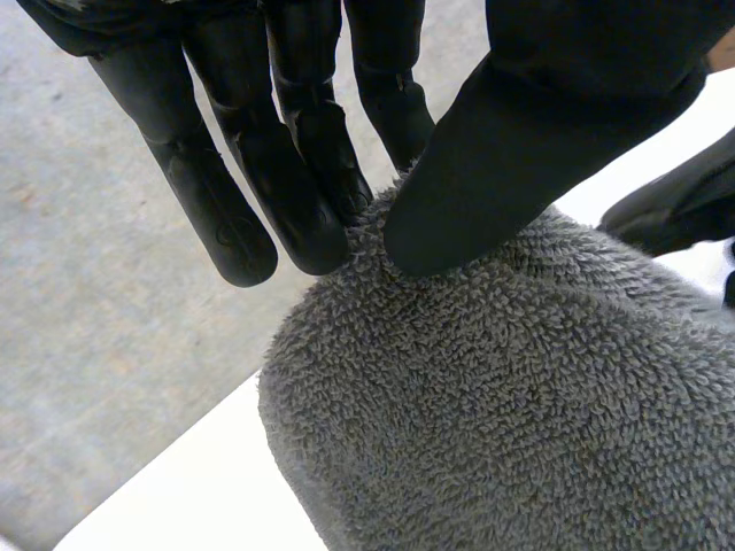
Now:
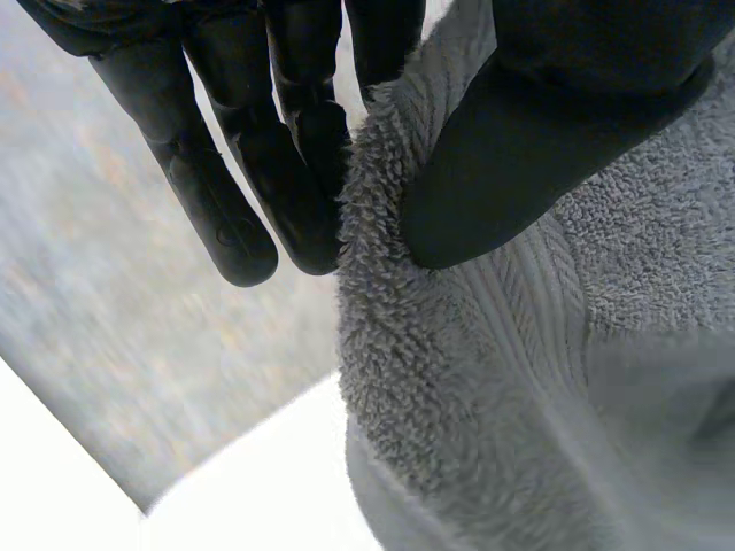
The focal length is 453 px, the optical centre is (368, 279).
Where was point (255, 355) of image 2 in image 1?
[150, 380]
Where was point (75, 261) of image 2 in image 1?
out of view
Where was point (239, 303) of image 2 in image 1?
[128, 330]
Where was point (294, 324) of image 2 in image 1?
[189, 344]
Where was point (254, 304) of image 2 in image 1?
[144, 329]
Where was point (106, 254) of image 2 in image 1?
out of view
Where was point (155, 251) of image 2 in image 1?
[27, 285]
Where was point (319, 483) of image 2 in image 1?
[217, 498]
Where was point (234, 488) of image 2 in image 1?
[135, 518]
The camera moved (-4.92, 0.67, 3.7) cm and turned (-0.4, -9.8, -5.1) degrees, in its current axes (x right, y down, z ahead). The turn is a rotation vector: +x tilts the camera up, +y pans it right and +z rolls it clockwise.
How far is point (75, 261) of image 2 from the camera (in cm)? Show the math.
Same point in image 1: out of view, so can't triangulate
Depth by eye ~ 62.0 cm
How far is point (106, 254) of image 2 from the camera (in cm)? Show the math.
Same point in image 1: out of view, so can't triangulate
Depth by eye ~ 62.8 cm
